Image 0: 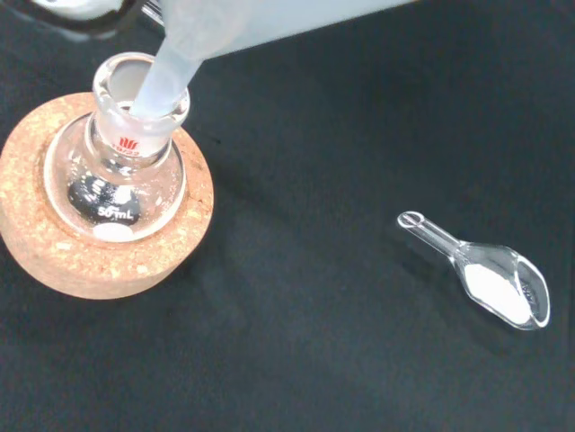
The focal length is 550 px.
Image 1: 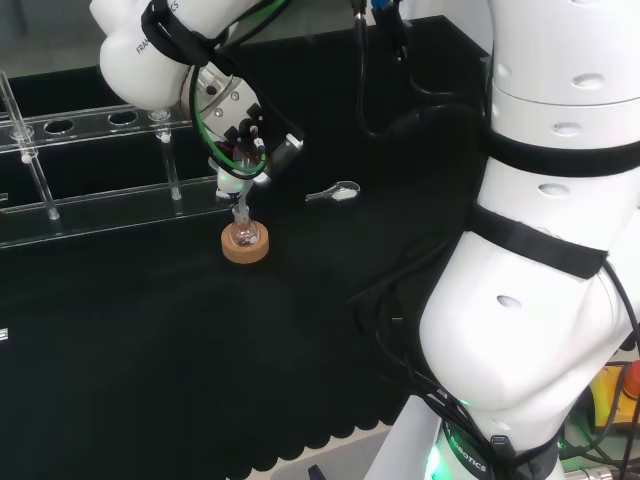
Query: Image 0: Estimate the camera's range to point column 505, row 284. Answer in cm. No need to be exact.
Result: 31cm
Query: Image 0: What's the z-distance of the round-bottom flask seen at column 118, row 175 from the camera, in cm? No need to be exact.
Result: 19cm
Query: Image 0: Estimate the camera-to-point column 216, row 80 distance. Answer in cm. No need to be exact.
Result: 29cm
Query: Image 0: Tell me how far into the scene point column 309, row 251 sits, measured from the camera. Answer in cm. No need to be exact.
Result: 28cm
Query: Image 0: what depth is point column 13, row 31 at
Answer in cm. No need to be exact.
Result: 25cm
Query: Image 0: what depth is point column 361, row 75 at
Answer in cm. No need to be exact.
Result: 34cm
